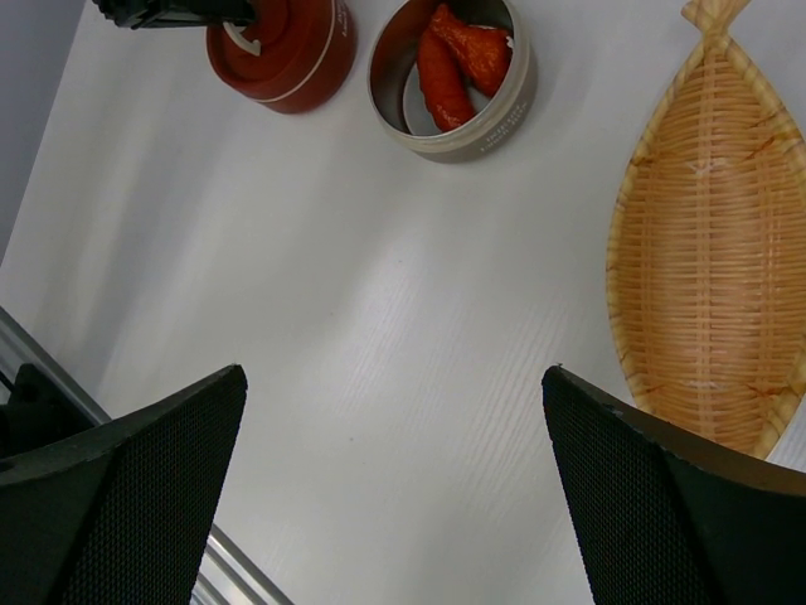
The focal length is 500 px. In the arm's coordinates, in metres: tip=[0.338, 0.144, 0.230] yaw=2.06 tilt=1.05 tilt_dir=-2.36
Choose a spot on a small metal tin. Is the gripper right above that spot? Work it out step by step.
Small metal tin: at (396, 95)
Where the gripper would land: (531, 365)
Offset right in the picture: about -0.095 m
Offset up in the picture: about 0.207 m
Picture right, in the arm's axes = (cos(yaw), sin(yaw)) = (cos(2.06), sin(2.06)) = (-0.470, 0.883)
Picture up, in the arm's axes = (-sin(yaw), cos(yaw)) = (-0.883, -0.470)
Move = offset right * picture right + offset up * picture up = -0.095 * (-0.470, 0.883) + 0.207 * (-0.883, -0.470) = (-0.138, -0.181) m
New position = tip + move = (0.338, 0.144) + (-0.138, -0.181) = (0.200, -0.037) m
Length of the move = sqrt((-0.138)^2 + (-0.181)^2) = 0.228 m
Lined up (within 0.02 m)? 0.228 >= 0.02, so no
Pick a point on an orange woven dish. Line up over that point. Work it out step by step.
Orange woven dish: at (707, 248)
Where the gripper would land: (531, 365)
Offset right in the picture: about 0.108 m
Offset up in the picture: about 0.071 m
Picture right, in the arm's axes = (cos(yaw), sin(yaw)) = (cos(2.06), sin(2.06)) = (-0.470, 0.883)
Picture up, in the arm's axes = (-sin(yaw), cos(yaw)) = (-0.883, -0.470)
Move = offset right * picture right + offset up * picture up = 0.108 * (-0.470, 0.883) + 0.071 * (-0.883, -0.470) = (-0.113, 0.062) m
New position = tip + move = (0.338, 0.144) + (-0.113, 0.062) = (0.225, 0.206) m
Length of the move = sqrt((-0.113)^2 + 0.062^2) = 0.129 m
Lined up to begin with (within 0.02 m)? 0.129 >= 0.02, so no
